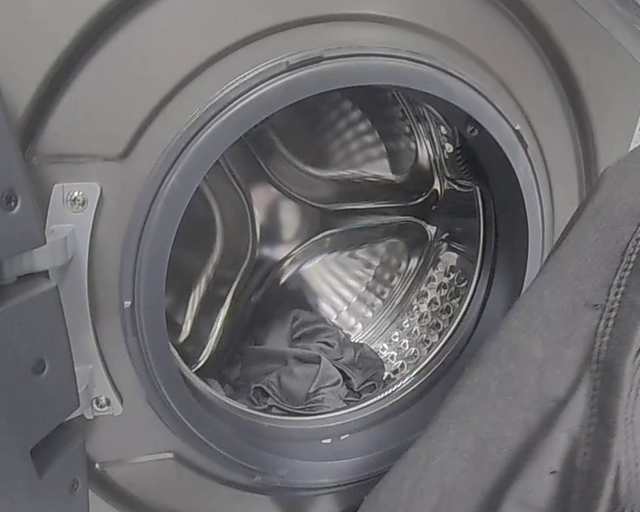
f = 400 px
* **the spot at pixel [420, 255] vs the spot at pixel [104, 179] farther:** The spot at pixel [420, 255].
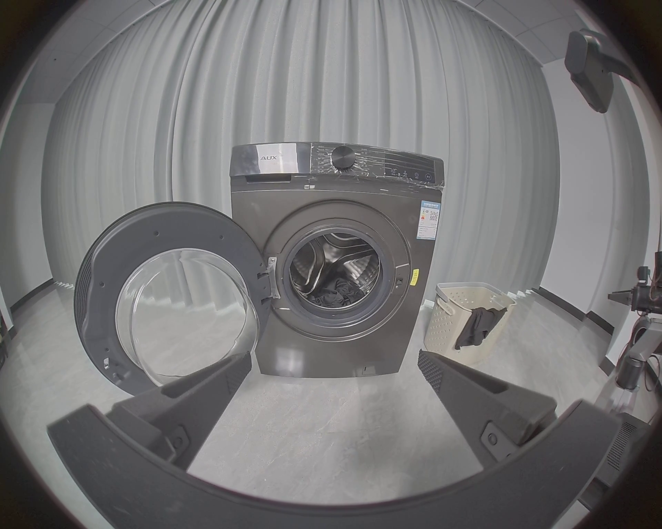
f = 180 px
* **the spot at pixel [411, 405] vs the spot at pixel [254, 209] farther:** The spot at pixel [411, 405].
